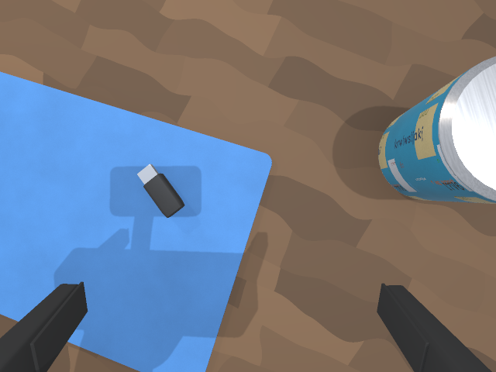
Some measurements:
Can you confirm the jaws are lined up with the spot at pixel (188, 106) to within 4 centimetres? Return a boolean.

false

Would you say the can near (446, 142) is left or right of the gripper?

right

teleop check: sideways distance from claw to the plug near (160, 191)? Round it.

left 6 centimetres

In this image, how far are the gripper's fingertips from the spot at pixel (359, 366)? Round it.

about 21 centimetres

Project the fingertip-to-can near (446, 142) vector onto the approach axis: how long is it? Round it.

about 6 centimetres

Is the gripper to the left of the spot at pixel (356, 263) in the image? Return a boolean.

true

